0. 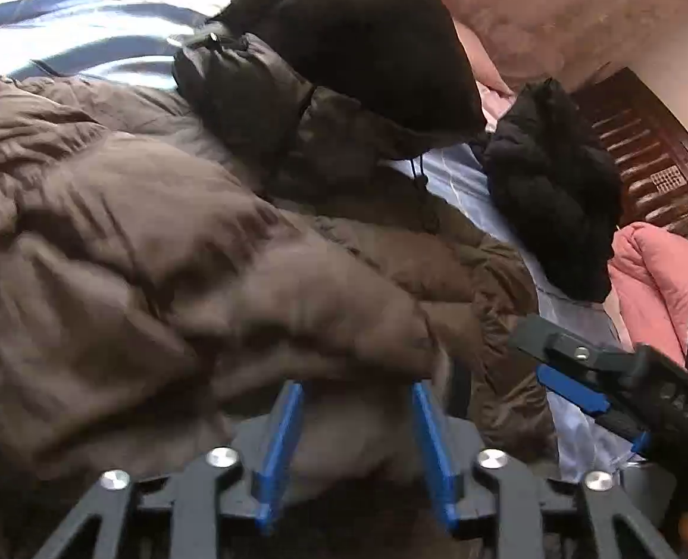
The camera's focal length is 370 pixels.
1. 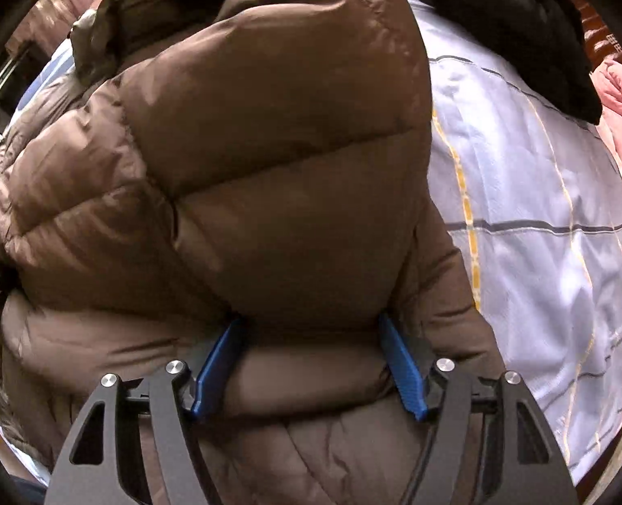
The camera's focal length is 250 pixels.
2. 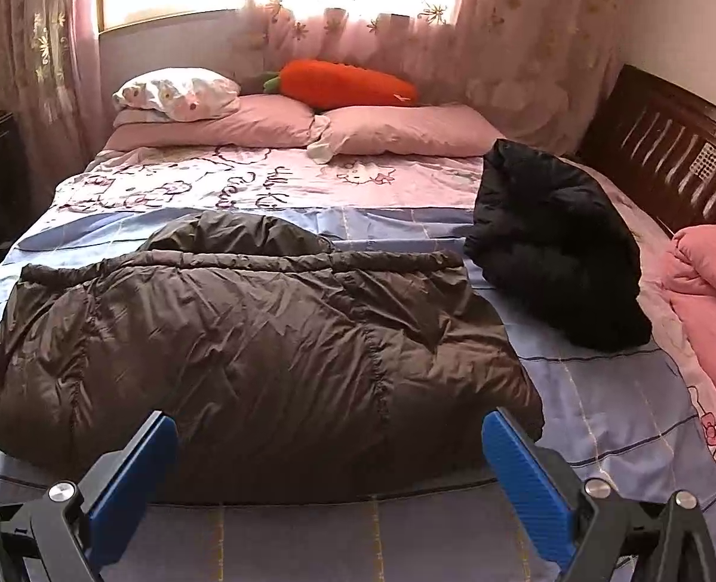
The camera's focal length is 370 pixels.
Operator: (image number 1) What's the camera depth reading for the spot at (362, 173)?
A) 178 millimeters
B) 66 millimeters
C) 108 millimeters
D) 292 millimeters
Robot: B) 66 millimeters
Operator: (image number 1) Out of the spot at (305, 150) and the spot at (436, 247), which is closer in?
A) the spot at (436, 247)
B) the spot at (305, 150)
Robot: B) the spot at (305, 150)
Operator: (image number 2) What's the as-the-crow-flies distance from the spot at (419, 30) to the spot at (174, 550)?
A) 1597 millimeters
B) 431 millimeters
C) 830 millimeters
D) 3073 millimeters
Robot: A) 1597 millimeters
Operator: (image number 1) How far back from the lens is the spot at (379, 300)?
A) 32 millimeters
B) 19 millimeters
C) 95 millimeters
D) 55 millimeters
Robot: C) 95 millimeters
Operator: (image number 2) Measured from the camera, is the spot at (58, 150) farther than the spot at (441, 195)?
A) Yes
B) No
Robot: A) Yes
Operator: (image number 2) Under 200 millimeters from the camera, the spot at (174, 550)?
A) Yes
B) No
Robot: B) No
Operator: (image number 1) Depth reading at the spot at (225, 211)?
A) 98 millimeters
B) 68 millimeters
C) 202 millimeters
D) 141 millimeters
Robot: B) 68 millimeters
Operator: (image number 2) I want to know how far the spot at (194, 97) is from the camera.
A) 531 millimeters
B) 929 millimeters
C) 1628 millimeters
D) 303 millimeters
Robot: B) 929 millimeters
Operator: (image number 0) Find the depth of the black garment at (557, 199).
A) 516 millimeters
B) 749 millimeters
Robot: A) 516 millimeters
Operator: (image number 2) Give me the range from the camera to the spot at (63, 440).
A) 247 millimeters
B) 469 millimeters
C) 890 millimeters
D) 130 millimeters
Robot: A) 247 millimeters
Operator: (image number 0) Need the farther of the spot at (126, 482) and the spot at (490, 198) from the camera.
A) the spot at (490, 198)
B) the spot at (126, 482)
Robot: A) the spot at (490, 198)
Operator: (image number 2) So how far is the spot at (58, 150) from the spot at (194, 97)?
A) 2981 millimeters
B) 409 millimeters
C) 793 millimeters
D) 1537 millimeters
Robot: C) 793 millimeters
